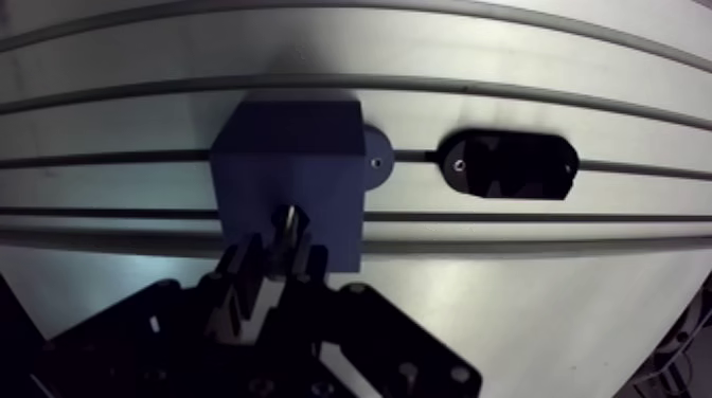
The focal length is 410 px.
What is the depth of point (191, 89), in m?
0.237
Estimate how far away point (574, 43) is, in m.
0.215
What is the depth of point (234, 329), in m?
0.135
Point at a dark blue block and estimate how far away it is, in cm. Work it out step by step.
Position in the image: (287, 152)
Edge pixels: (214, 186), (363, 186)
Size in pixels = 363 - 214 = 149 px
Actual size ≈ 7.3 cm
Depth = focal length * actual size / size in pixels = 410 * 7.3 / 149 = 20.1 cm
